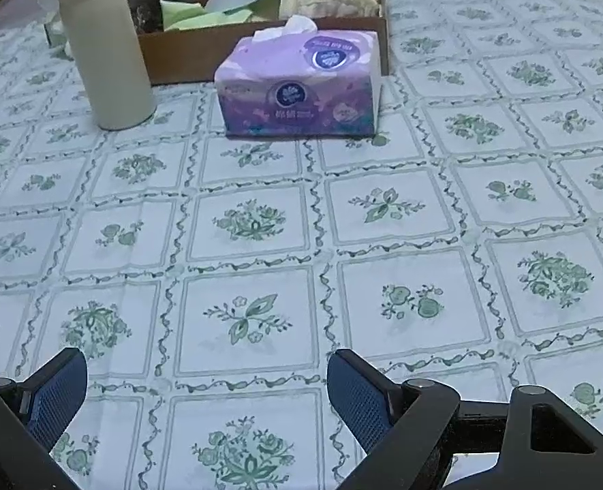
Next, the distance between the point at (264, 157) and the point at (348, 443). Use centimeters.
About 25.8 cm

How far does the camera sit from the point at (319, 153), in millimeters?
About 422 mm

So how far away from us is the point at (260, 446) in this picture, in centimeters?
About 25.1 cm

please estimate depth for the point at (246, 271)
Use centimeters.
About 33.5 cm

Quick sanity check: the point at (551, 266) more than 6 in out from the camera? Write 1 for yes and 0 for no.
1

